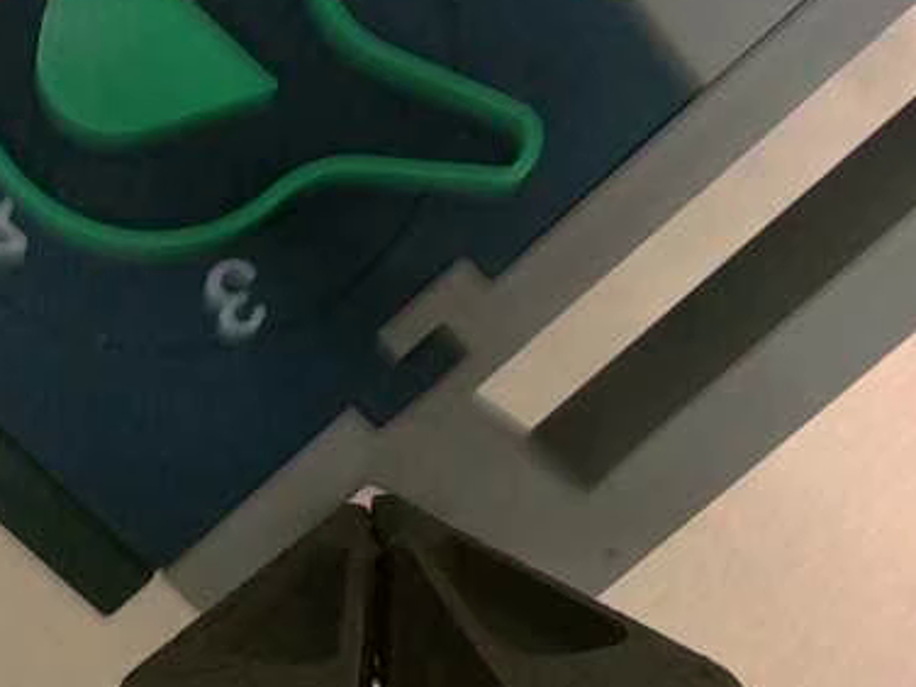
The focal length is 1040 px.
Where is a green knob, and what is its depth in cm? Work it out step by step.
Location: (186, 64)
Edges: (72, 135), (197, 5)
Size in pixels = √((197 − 72)² + (135 − 5)²) = 180 px
True size ≈ 2.3 cm
Depth = focal length × true size ÷ size in pixels = 1040 × 2.3 ÷ 180 = 13.3 cm
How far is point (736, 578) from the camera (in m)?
0.252
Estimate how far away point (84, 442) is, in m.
0.146
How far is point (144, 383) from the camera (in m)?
0.144
